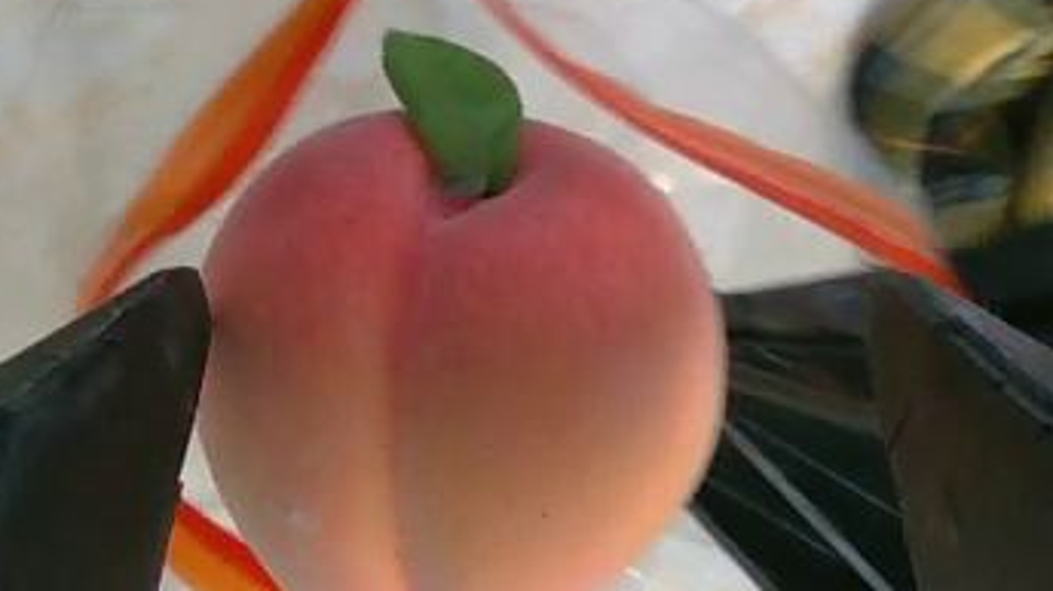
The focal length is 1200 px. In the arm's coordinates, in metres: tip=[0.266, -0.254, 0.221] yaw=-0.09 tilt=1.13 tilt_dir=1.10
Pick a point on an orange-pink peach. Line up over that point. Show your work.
Orange-pink peach: at (460, 411)
Spot straight below the gripper: (540, 305)
Gap right in the picture ≈ -0.012 m
Gap up in the picture ≈ -0.012 m
Picture right, in the arm's axes = (cos(yaw), sin(yaw)) = (cos(-0.09), sin(-0.09)) = (0.996, -0.090)
Picture up, in the arm's axes = (-sin(yaw), cos(yaw)) = (0.090, 0.996)
Move = gap right × picture right + gap up × picture up = -0.012 × (0.996, -0.090) + (-0.012) × (0.090, 0.996) = (-0.013, -0.011) m
New position = tip + move = (0.266, -0.254) + (-0.013, -0.011) = (0.253, -0.265) m
Distance to move = √((-0.013)² + (-0.011)²) = 0.017 m
Lined up before the move (within 0.02 m)? 0.017 < 0.02, so yes
